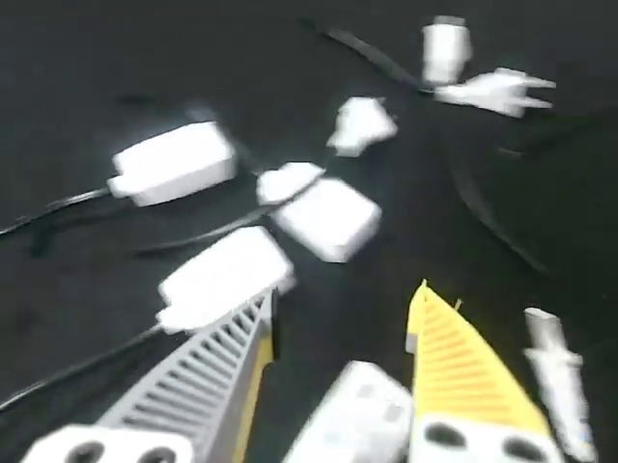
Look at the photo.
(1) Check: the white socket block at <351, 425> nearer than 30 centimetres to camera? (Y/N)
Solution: Y
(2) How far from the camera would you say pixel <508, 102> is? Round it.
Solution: about 27 centimetres
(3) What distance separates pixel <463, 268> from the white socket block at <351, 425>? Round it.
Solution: about 10 centimetres
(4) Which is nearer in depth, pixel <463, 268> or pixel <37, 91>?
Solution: pixel <463, 268>
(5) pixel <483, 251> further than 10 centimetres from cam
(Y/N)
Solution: Y
